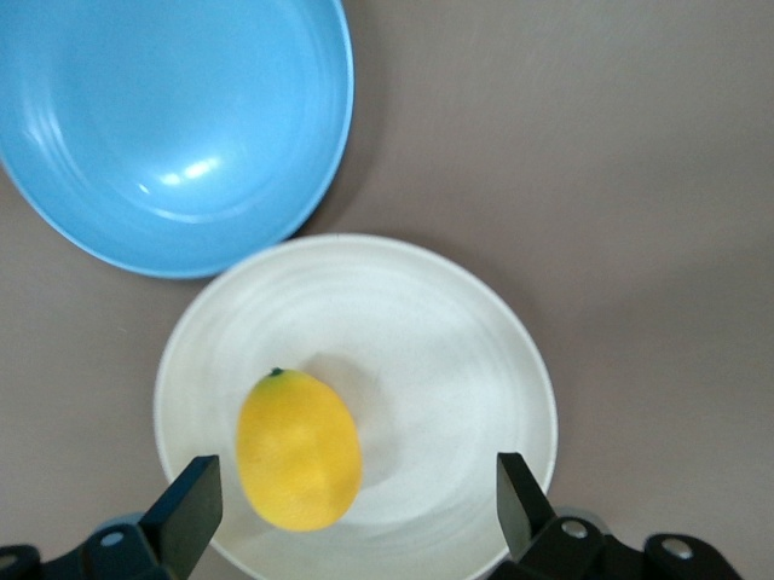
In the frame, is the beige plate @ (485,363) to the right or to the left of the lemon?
Right.

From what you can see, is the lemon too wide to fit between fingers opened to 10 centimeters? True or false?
False.

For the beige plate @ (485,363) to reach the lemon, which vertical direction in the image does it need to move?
Down.

